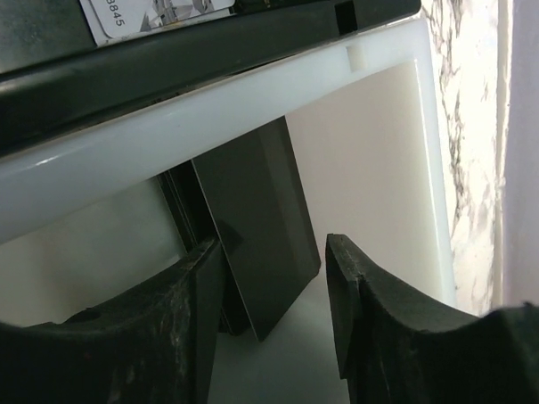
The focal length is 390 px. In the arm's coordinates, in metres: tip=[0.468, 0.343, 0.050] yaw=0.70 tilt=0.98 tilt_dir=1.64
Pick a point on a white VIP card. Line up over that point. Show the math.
White VIP card: pixel (137, 4)
Where the gripper would land: (255, 233)
Gap right in the image ~ -0.040 m
Gap up in the image ~ 0.083 m
Image right, in the arm's axes = (cos(yaw), sin(yaw)) = (cos(0.70), sin(0.70)) = (0.765, 0.644)
Image up, in the arm's axes = (-sin(yaw), cos(yaw)) = (-0.644, 0.765)
Move = gap right * image right + gap up * image up = -0.040 * (0.765, 0.644) + 0.083 * (-0.644, 0.765) = (-0.084, 0.038) m
Target = tip + move = (0.468, 0.343) + (-0.084, 0.038) = (0.384, 0.381) m
Distance to move = sqrt((-0.084)**2 + 0.038**2) = 0.092 m
Already lined up (within 0.02 m)? 0.092 >= 0.02, so no
